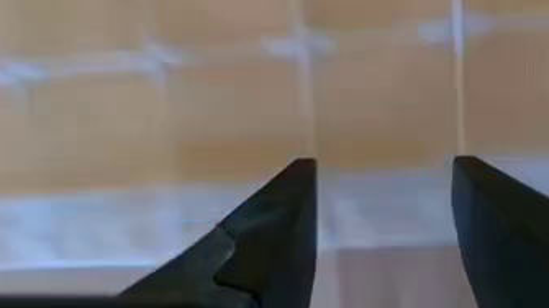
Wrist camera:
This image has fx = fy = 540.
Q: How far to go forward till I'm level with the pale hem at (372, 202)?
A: About 16 mm.
